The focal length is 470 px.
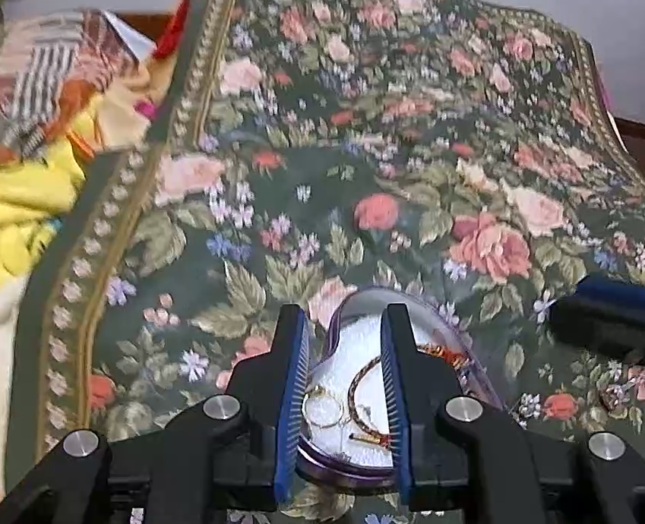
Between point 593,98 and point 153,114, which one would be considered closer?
point 153,114

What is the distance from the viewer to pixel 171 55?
55.3 cm

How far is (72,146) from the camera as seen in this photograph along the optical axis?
1.064ft

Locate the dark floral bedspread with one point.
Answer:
(424, 139)

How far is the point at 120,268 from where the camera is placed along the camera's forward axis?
0.792 feet

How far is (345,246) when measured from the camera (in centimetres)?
27.4

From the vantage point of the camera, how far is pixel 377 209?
0.282 m

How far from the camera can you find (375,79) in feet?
1.787

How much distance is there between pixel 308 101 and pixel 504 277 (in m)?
0.332

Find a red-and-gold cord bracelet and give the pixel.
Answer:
[365, 397]

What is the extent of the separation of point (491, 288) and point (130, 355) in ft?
0.646

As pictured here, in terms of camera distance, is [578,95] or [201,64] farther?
[578,95]

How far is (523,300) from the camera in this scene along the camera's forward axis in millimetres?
255

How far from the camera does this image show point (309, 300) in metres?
0.254

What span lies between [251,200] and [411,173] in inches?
4.41

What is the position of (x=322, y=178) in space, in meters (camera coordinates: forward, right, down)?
(0.301, 0.000, -0.055)

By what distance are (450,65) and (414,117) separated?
0.212 metres

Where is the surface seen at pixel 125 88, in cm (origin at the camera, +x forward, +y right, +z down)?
(49.6, -23.9, -20.0)

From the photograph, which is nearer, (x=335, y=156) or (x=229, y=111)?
(x=335, y=156)
